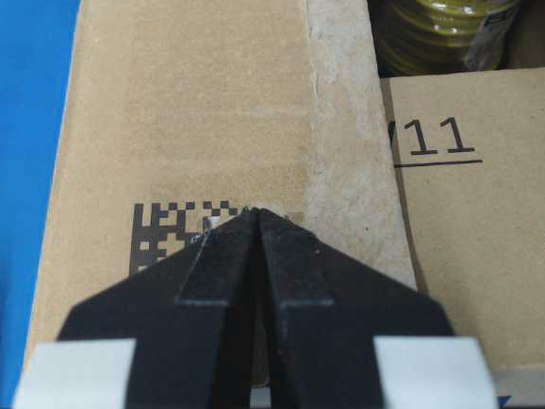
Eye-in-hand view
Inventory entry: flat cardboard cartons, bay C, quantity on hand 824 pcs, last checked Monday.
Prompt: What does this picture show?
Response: A dark gripper reaches over brown cardboard with a printed black checkered pattern, with a blue surface on the left and a shiny yellow-green object at the top right.

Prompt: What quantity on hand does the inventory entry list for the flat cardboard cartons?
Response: 824 pcs

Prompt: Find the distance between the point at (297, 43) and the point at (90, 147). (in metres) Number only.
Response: 0.071

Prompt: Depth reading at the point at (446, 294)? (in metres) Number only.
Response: 0.169

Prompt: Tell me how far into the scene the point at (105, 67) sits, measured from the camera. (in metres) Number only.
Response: 0.193

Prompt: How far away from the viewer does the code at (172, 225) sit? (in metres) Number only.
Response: 0.164

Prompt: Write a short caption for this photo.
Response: Gripper over cardboard packaging

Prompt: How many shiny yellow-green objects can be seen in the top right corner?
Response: One

